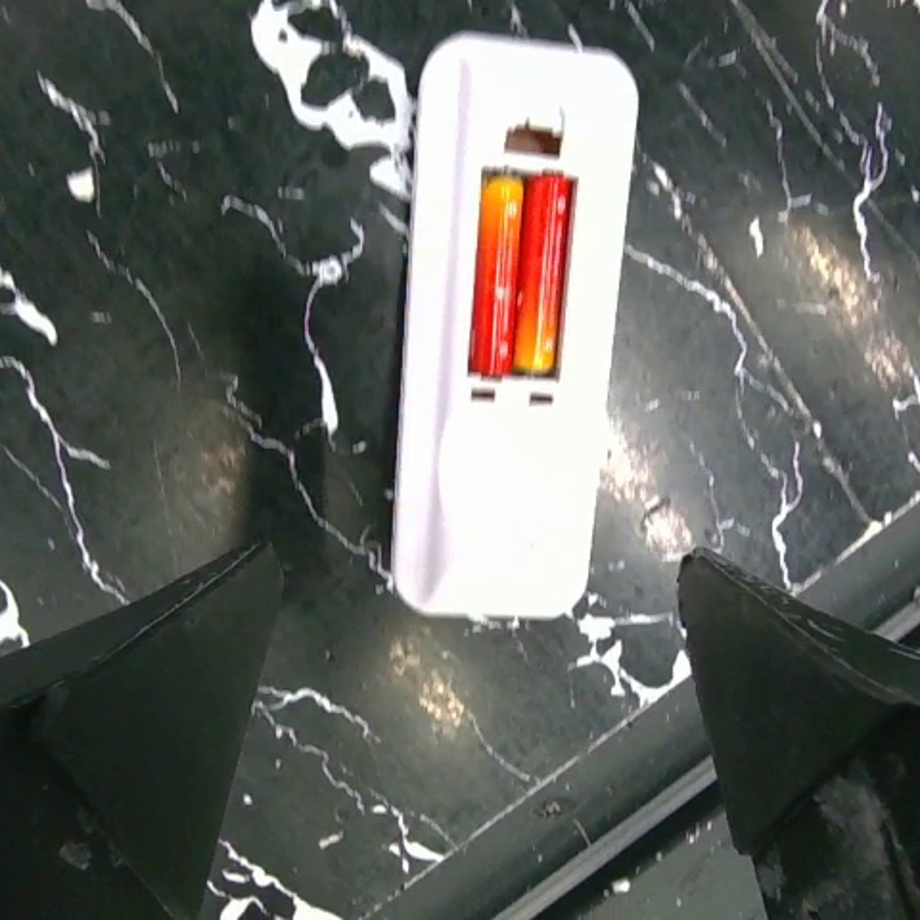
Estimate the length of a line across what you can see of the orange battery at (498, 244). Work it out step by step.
Physical size ≈ 4.4 cm
Edges: (490, 375), (503, 174)
Size in pixels = √((503 - 490)² + (375 - 174)²) = 201 px
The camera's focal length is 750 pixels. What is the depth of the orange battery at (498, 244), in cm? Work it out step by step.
Distance = focal length · physical size / size in pixels = 750 · 4.4 / 201 = 16.4 cm
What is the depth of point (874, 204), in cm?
19.4
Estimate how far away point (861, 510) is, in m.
0.211
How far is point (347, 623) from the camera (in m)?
0.198
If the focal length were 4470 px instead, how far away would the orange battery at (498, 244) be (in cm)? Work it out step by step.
Distance = focal length · physical size / size in pixels = 4470 · 4.4 / 201 = 97.9 cm
